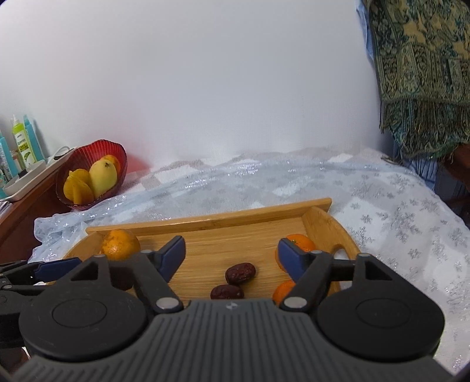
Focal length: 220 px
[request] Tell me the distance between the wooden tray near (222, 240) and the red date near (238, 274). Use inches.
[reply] 2.8
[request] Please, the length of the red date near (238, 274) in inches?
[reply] 1.2
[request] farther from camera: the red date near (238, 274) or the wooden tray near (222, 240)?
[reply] wooden tray
